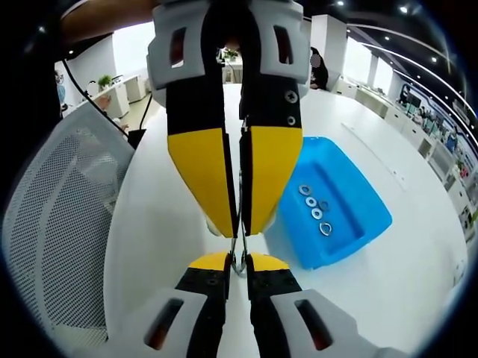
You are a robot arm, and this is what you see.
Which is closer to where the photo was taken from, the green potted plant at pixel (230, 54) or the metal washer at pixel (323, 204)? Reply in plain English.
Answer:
the metal washer
